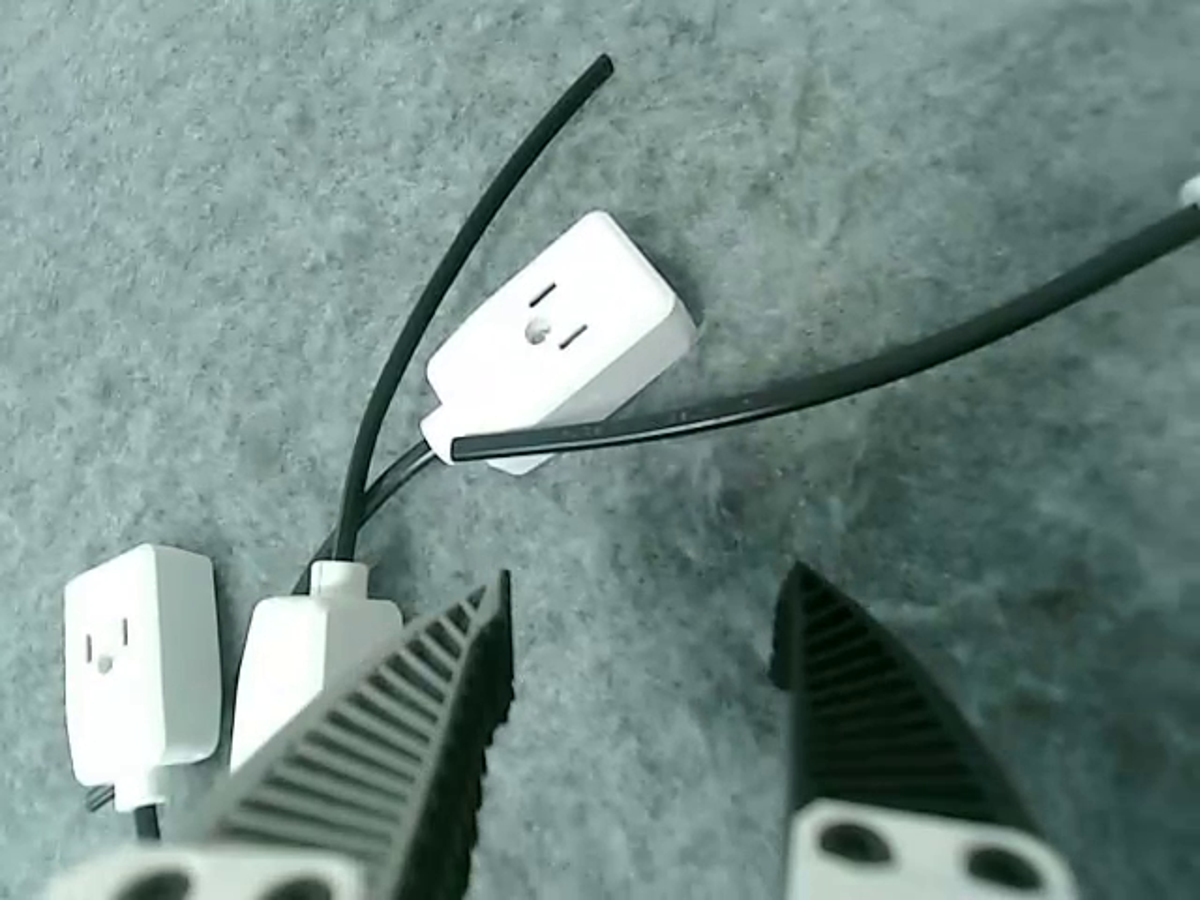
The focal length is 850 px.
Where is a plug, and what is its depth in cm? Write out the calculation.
Location: (585, 327)
Opposite edges: (436, 450), (653, 269)
Apparent size = sqrt((653 - 436)^2 + (450 - 269)^2) = 283 px
Physical size ≈ 5.5 cm
Distance from the camera = focal length * physical size / apparent size = 850 * 5.5 / 283 = 16.5 cm
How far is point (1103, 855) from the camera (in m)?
0.129
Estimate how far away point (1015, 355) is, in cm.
14.4
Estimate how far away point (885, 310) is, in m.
0.157
